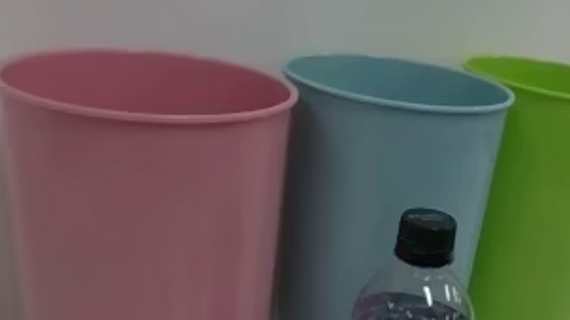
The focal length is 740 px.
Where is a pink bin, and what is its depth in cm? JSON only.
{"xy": [143, 247], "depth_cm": 39.1}
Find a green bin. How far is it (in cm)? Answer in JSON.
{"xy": [554, 194], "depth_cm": 59.4}
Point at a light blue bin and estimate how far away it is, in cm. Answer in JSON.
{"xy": [377, 202], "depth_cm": 48.5}
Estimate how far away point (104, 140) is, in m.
0.358
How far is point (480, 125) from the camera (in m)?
0.484
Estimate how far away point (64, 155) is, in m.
0.364
